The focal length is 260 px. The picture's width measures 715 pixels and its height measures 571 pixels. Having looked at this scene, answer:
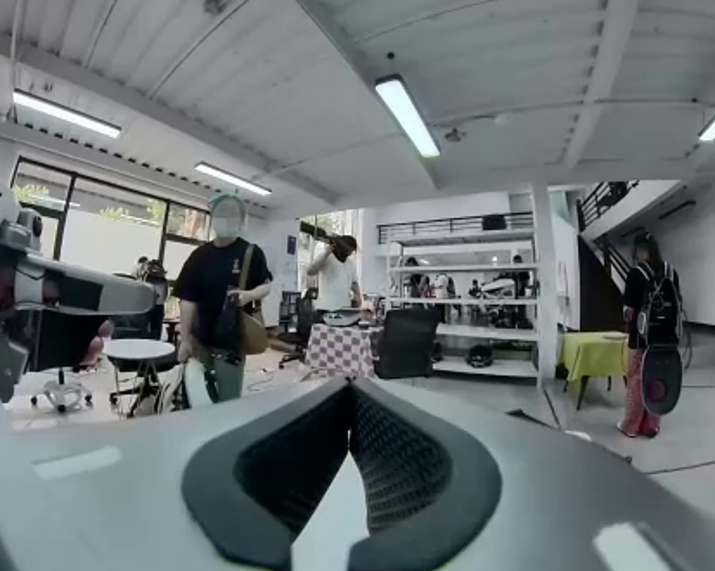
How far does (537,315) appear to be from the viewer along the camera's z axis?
320.0cm

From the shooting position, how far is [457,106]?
225.2 centimetres

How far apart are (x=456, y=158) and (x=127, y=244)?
591.8 cm

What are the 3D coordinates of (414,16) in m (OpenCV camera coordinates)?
(0.419, -1.862, 1.279)

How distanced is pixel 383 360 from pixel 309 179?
11.161ft

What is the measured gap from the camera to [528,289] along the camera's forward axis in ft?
11.451

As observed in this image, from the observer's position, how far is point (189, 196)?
4.716 meters

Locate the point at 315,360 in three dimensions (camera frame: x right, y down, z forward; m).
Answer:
(-0.401, 0.739, 2.535)

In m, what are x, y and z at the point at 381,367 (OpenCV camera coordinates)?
(0.202, 0.691, 2.183)

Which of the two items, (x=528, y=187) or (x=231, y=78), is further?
(x=528, y=187)

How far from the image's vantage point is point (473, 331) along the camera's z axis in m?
3.498

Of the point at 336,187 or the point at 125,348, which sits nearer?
the point at 125,348

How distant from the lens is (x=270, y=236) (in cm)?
571.6

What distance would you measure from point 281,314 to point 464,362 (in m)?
4.011

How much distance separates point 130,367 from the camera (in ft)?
5.319

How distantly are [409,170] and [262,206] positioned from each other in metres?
3.406

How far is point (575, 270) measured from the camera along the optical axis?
15.113ft

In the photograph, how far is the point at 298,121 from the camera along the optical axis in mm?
2642

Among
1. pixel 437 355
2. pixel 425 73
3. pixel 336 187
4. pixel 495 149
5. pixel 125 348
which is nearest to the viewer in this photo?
pixel 125 348

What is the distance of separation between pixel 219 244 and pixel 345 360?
1497 mm

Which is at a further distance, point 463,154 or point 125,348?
point 463,154

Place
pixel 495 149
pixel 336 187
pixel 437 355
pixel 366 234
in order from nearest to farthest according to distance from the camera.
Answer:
pixel 495 149 → pixel 437 355 → pixel 336 187 → pixel 366 234

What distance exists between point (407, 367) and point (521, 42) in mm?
2828
